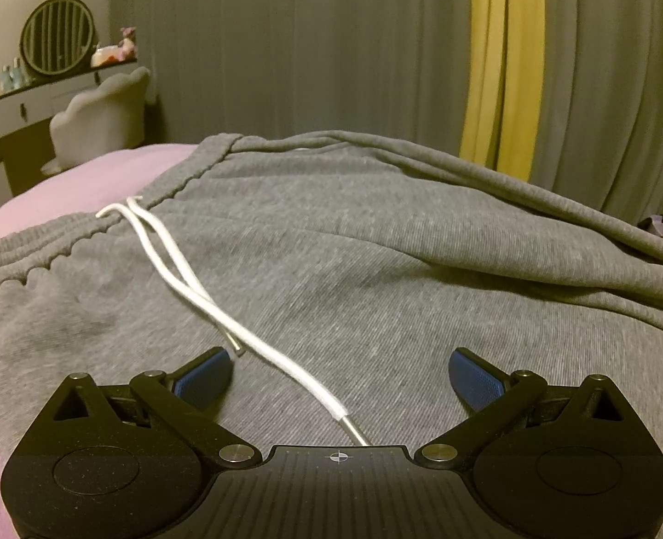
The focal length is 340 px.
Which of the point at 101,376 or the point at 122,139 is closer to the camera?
the point at 101,376

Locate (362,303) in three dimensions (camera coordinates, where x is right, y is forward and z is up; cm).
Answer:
(1.4, 15.6, -1.5)

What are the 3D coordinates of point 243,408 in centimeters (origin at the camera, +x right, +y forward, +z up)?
(-3.3, 11.9, -5.2)

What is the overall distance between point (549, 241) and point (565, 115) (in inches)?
40.31

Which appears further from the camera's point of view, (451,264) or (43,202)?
(43,202)

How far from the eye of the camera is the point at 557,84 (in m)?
0.785

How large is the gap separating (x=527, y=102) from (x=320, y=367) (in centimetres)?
111.9

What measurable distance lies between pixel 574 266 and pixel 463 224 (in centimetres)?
6.6

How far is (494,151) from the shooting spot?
99.3 cm

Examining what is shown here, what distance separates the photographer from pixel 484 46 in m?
0.813

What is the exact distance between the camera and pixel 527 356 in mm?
130

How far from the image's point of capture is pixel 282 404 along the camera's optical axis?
0.118 m

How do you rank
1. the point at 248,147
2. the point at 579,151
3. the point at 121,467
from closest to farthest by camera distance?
the point at 121,467
the point at 248,147
the point at 579,151

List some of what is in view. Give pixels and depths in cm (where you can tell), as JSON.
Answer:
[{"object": "round mirror", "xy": [57, 34]}, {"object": "gathered elastic waistband", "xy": [81, 234], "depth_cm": 19.3}, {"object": "pale pink sheet", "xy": [37, 205]}, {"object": "pale upholstered chair", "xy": [101, 113]}, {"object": "yellow strip", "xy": [496, 71], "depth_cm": 84.0}, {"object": "white drawstring cord", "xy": [225, 316]}]

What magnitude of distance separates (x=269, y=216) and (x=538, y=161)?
3.518ft

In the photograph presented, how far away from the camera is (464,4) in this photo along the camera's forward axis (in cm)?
76.0

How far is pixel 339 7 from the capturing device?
888 mm

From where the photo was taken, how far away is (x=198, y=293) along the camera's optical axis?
153mm
